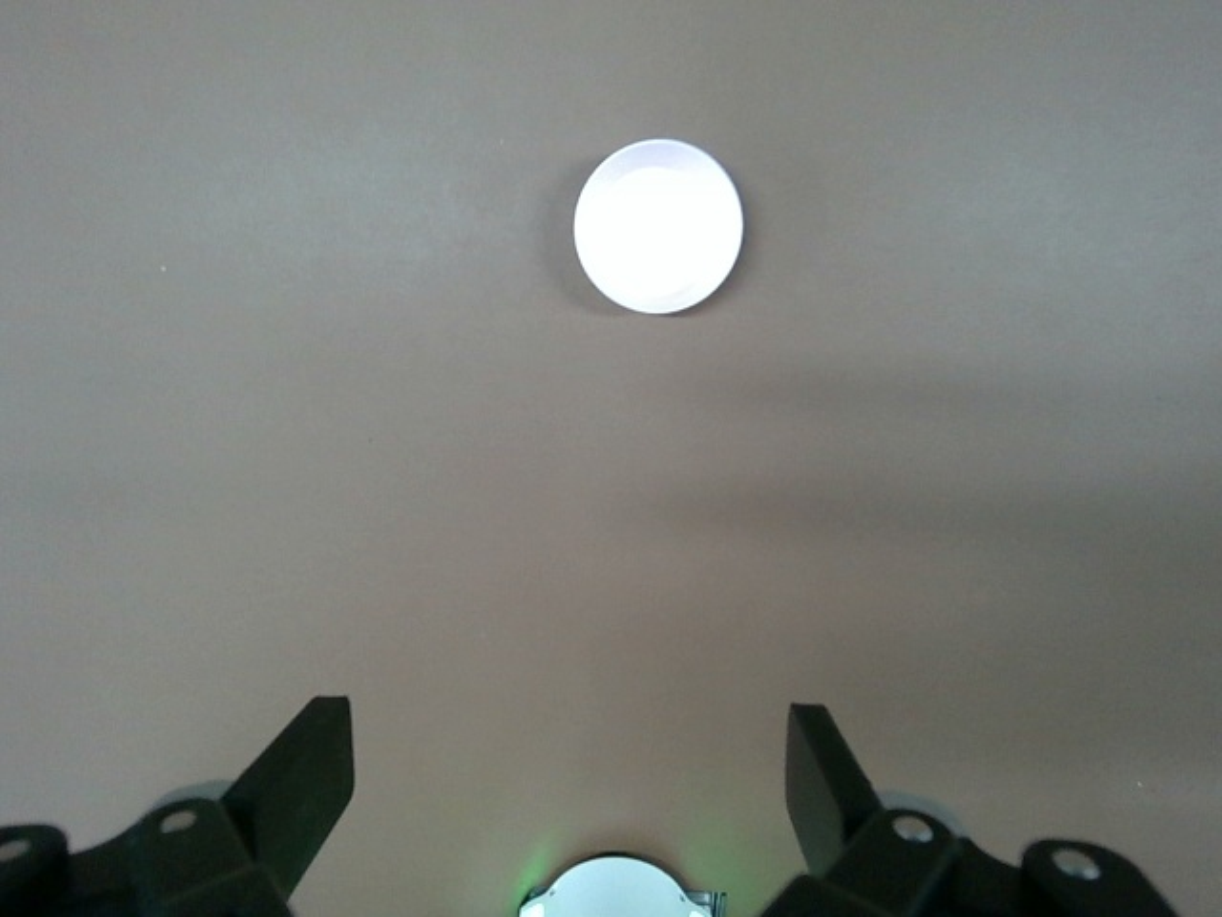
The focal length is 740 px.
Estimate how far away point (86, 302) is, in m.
0.58
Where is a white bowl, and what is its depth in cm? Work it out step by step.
Position in the image: (659, 211)
Edges: (658, 140), (658, 312)
Size in pixels = 312 - 140 = 172 px
True size: about 12.4 cm
Depth = focal length * true size / size in pixels = 740 * 12.4 / 172 = 53.3 cm
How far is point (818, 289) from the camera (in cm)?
57.7
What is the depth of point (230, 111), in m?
0.55
